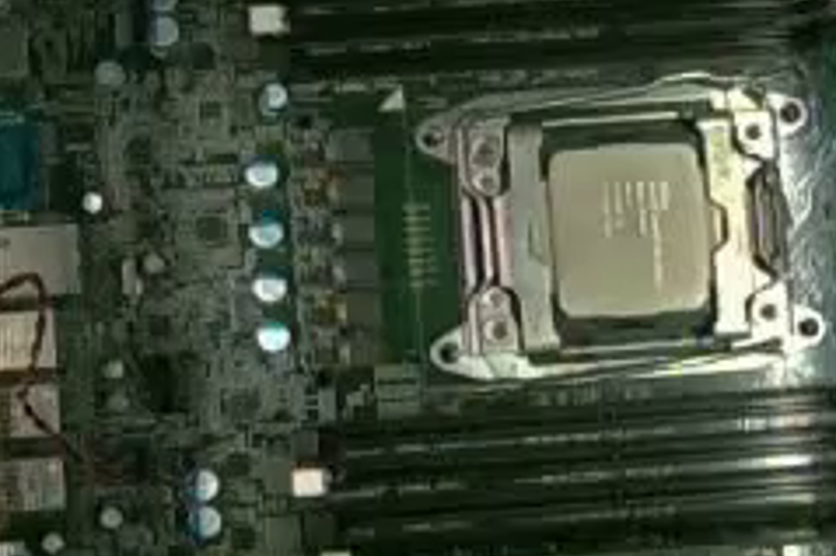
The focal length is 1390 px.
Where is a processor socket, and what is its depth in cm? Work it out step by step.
Location: (624, 246)
Edges: (462, 241), (787, 219)
Apparent size = √((787 − 462)² + (241 − 219)²) = 326 px
Physical size ≈ 8.4 cm
Depth = focal length × physical size ÷ apparent size = 1390 × 8.4 ÷ 326 = 35.8 cm
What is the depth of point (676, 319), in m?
0.355
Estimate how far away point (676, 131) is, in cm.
35.6
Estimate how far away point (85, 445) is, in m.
0.353
